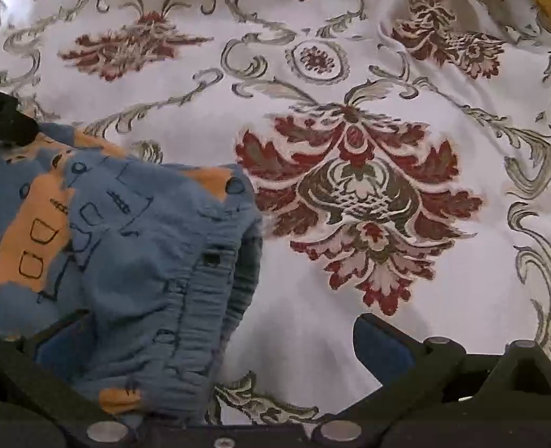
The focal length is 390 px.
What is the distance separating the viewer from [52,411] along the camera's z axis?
0.06 m

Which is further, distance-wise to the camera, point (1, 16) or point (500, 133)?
point (1, 16)

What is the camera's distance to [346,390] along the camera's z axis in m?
0.14

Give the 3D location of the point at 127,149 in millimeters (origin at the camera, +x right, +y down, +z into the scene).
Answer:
(-94, -48, 240)

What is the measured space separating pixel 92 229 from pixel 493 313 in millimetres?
187

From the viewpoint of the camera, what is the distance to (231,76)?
328mm

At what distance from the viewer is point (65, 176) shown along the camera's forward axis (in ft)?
0.54

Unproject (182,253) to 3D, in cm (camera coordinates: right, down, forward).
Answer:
(-3.4, 1.1, 14.3)

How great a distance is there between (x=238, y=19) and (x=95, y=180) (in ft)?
1.24

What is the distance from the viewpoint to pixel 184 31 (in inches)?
16.83

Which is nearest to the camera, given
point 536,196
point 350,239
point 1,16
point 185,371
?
point 185,371

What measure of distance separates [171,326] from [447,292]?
0.13 meters

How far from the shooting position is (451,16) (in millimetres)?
428

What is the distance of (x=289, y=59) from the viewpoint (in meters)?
0.35

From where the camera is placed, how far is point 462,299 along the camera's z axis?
0.17 m

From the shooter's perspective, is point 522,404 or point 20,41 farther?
point 20,41

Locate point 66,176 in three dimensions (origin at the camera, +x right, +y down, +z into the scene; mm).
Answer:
(-95, -22, 163)

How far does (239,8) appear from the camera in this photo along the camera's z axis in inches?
18.00

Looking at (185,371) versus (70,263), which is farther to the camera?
(70,263)

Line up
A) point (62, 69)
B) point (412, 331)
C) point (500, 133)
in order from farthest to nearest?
point (62, 69), point (500, 133), point (412, 331)

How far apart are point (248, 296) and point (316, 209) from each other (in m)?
0.08

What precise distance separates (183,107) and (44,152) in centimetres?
12.8

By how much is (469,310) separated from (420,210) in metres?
0.07
